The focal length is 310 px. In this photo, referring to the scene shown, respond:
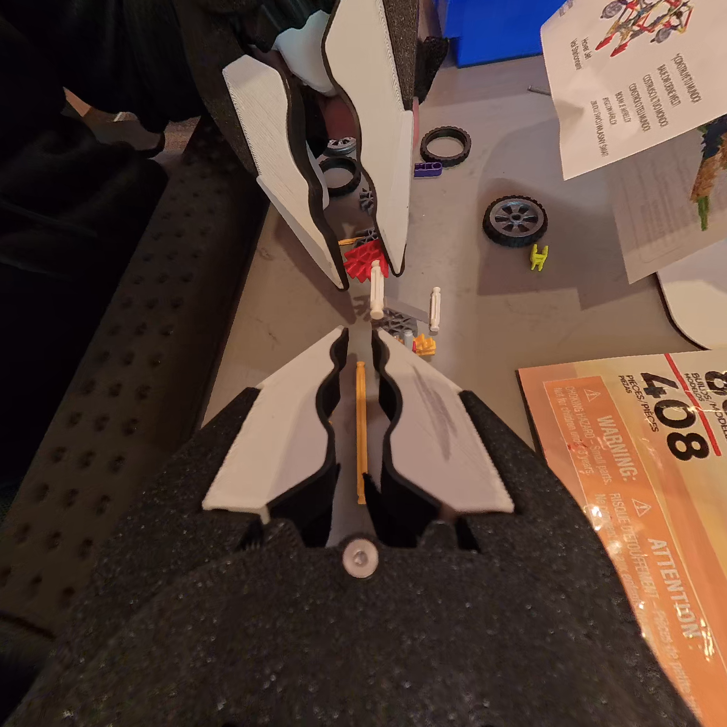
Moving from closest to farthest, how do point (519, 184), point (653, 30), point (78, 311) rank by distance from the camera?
point (653, 30)
point (78, 311)
point (519, 184)

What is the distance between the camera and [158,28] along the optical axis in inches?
9.85

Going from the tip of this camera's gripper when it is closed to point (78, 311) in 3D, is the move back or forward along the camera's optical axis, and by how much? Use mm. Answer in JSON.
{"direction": "forward", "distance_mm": 65}

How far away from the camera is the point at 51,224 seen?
0.201 m

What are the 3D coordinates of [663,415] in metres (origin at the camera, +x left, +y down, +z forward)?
(-0.162, 0.028, 0.165)

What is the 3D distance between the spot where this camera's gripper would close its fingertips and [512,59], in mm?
371

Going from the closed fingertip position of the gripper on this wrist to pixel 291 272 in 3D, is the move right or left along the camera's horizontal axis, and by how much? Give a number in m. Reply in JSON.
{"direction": "left", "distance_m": 0.058}

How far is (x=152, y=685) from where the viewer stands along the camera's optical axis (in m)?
0.039

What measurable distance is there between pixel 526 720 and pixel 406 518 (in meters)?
0.039

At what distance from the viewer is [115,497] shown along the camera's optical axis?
0.568 ft

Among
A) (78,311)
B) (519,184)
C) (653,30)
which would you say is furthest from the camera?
(519,184)

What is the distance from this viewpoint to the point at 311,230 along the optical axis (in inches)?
5.77

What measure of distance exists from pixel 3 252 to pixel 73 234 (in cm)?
4.5

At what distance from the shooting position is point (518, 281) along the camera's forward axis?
8.57 inches

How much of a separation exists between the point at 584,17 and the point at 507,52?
24.0 centimetres

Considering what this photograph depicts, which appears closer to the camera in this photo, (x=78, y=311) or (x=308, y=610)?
(x=308, y=610)

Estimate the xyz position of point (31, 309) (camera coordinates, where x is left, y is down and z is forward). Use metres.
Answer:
(0.209, -0.034, 0.192)

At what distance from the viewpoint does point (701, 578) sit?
135 mm

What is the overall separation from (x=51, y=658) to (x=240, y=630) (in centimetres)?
19.9

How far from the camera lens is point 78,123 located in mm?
261

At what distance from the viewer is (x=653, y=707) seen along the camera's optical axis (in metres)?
0.039

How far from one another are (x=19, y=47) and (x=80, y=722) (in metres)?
0.378

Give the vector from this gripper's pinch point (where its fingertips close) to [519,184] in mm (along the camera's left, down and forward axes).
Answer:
(-128, -132, 98)

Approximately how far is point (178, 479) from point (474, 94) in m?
0.400

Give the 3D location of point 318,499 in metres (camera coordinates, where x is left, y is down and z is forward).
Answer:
(0.011, 0.032, 0.071)

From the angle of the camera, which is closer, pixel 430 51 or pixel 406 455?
pixel 406 455
